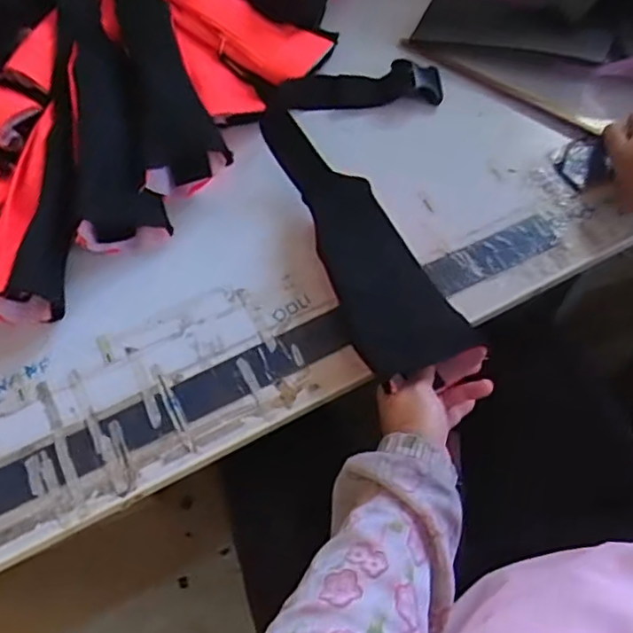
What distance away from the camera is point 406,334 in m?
0.572

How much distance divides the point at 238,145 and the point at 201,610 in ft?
2.897

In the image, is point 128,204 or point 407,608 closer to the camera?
point 407,608

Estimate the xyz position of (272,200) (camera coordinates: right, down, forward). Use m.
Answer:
(-0.044, -0.117, 0.632)

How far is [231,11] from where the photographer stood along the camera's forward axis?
2.179 ft

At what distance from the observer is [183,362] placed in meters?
0.570

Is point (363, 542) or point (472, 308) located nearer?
point (363, 542)

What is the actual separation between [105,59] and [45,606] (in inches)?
34.87

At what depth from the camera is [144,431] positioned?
0.540 metres

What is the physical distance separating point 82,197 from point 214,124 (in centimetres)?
15.0

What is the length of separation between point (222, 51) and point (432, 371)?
0.406 m

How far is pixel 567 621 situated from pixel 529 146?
20.00 inches

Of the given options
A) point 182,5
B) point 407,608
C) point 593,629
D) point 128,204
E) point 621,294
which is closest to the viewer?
point 593,629

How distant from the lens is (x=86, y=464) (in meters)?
0.531

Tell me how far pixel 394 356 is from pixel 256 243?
183mm

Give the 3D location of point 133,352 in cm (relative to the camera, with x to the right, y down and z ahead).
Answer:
(-16.7, 3.3, 57.1)

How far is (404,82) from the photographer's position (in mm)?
673

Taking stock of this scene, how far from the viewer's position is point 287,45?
2.245 feet

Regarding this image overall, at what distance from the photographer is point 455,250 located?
0.606 metres

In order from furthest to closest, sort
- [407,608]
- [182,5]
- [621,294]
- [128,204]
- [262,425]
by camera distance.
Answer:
[621,294] > [182,5] > [128,204] > [262,425] > [407,608]

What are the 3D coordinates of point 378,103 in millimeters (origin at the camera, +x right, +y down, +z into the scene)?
(67, -232, 683)

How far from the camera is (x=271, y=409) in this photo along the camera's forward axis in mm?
547
